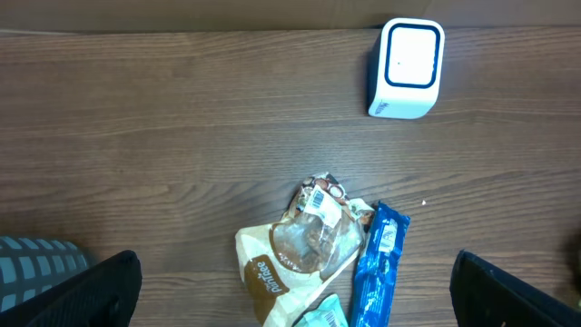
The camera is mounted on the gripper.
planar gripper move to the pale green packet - 4.8 cm right and 27.6 cm down
